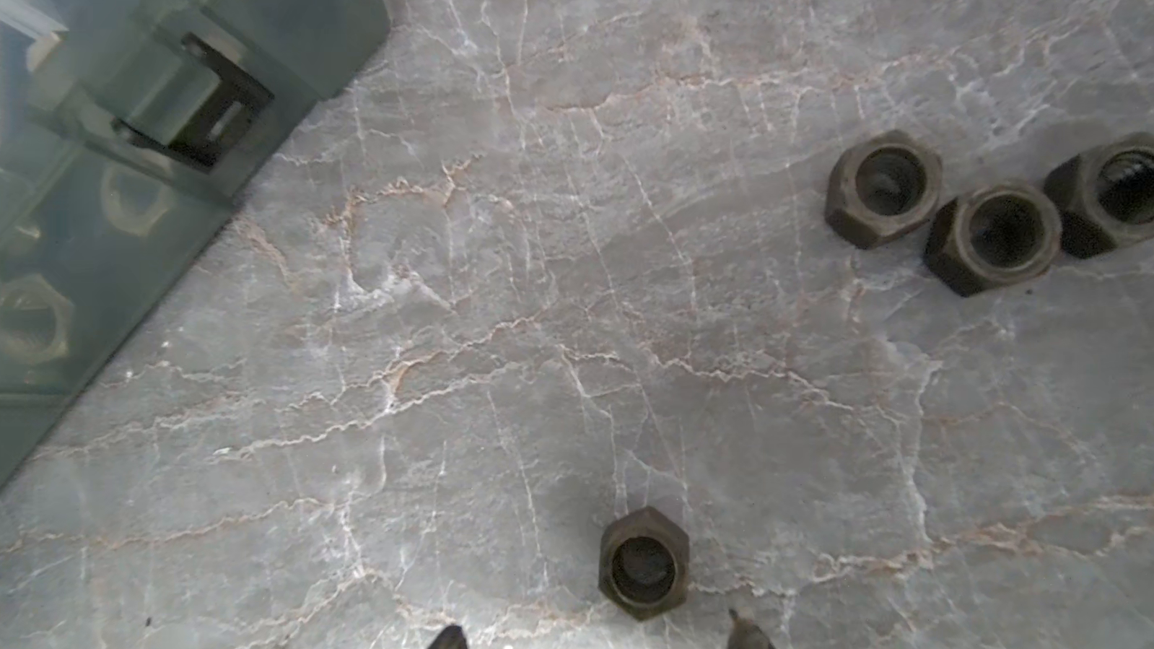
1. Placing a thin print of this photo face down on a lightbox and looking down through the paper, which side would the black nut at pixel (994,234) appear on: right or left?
Left.
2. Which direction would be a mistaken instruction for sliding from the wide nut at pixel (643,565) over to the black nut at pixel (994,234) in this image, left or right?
Left.
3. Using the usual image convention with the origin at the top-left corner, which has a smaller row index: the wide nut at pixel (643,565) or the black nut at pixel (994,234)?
The black nut.
